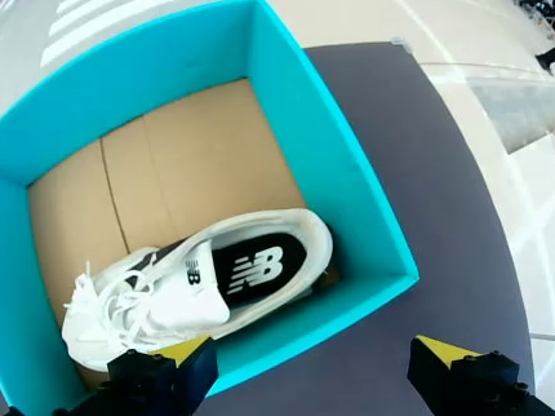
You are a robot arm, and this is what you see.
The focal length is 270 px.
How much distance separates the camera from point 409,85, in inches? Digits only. 15.4
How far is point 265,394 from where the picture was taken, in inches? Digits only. 10.0
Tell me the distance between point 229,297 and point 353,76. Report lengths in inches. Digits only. 13.9
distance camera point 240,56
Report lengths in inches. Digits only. 11.5
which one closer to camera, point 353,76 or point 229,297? point 229,297
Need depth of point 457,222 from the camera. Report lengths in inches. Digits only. 13.2
